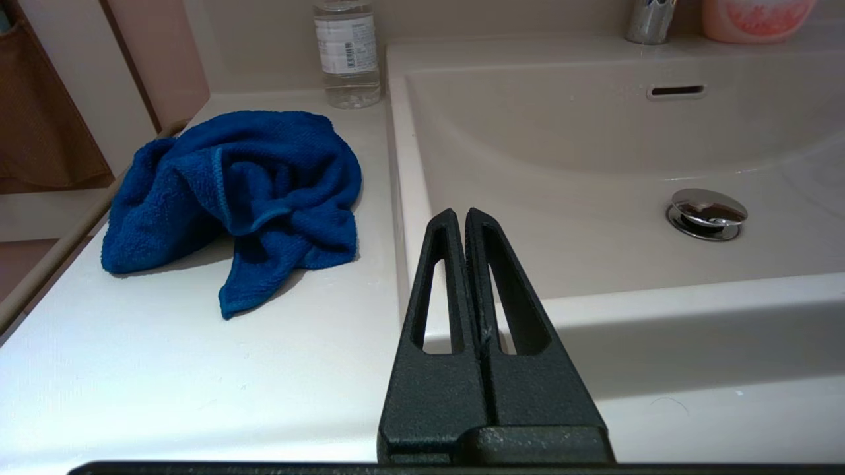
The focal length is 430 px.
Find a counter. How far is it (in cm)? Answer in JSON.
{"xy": [165, 369], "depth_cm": 20.9}
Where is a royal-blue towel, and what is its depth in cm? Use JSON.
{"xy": [237, 191], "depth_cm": 25.1}
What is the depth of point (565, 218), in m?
0.416
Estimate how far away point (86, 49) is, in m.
0.460
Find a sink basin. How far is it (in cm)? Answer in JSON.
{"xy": [593, 165], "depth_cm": 47.8}
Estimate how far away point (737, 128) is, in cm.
47.7
